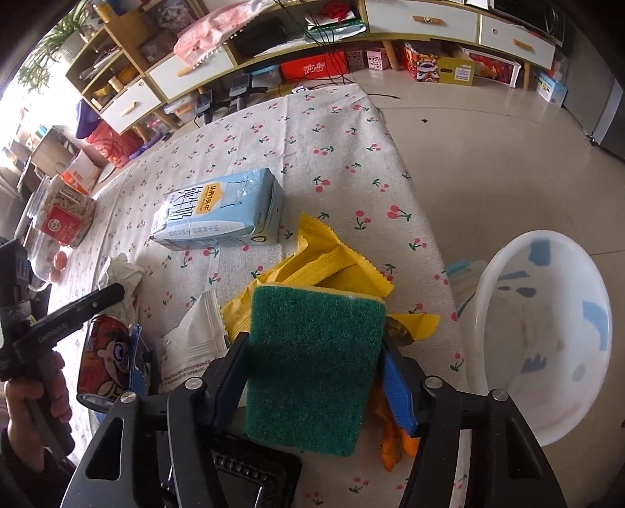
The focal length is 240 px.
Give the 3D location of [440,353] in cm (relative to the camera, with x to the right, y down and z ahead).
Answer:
(7.9, 4.9, 13.2)

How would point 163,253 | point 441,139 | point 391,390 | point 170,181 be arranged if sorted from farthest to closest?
point 441,139 → point 170,181 → point 163,253 → point 391,390

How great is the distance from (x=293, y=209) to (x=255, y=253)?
45mm

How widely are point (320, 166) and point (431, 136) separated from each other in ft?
1.930

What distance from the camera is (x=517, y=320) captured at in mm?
249

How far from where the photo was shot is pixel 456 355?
12.8 cm

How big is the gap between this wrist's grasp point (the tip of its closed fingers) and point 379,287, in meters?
0.047

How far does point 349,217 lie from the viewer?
17.4 cm

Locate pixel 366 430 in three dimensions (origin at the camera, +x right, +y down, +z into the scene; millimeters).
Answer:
(32, 95, 123)

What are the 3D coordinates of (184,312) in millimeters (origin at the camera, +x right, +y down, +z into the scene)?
(-110, 31, 182)

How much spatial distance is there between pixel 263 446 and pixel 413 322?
121mm

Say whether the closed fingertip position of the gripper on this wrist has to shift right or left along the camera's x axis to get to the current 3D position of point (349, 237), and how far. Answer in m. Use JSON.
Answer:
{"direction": "right", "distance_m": 0.023}

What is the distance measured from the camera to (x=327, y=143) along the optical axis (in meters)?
0.202

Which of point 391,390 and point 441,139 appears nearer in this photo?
point 391,390

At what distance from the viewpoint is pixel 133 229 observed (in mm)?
243

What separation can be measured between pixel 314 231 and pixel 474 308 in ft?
0.410

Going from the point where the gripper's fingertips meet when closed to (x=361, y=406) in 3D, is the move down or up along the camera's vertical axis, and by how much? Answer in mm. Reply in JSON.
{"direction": "down", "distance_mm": 24}

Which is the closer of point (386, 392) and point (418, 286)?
point (386, 392)

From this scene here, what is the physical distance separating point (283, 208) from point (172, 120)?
4.091ft

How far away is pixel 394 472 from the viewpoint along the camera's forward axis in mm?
110

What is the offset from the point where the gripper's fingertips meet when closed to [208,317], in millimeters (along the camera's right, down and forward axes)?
(-67, -10, 10)

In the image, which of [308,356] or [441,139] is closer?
[308,356]

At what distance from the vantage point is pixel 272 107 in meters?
0.242

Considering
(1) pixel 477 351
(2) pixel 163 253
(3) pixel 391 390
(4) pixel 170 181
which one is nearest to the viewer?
(3) pixel 391 390

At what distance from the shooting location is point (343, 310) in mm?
100

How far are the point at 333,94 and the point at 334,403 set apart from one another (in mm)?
312

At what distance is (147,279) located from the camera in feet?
0.680
